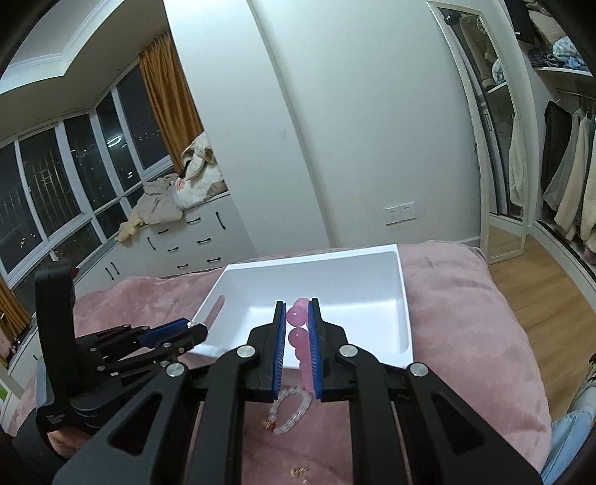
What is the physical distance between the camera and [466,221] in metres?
1.016

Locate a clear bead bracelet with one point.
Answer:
(292,408)

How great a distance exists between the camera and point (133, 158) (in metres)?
1.902

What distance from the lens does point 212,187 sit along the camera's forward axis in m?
1.325

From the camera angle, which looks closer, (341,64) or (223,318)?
(223,318)

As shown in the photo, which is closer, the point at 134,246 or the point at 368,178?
the point at 368,178

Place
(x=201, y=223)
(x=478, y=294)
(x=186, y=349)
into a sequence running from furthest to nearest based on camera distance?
(x=201, y=223) > (x=478, y=294) > (x=186, y=349)

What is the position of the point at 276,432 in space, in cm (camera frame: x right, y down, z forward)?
(-2.6, 22.5, 21.2)

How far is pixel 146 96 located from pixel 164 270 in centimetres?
174.2

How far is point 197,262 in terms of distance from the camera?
5.548ft

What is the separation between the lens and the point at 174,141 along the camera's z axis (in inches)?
63.06

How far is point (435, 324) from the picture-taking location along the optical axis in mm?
257

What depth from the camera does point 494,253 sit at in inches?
38.83

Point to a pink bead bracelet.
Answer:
(297, 317)

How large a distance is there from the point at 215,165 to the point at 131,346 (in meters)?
1.291

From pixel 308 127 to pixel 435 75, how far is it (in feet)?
2.209

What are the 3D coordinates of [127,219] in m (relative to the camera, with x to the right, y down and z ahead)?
(-2.157, -0.362, 2.309)

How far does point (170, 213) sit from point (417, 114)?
160.6 centimetres

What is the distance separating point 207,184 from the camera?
51.81 inches
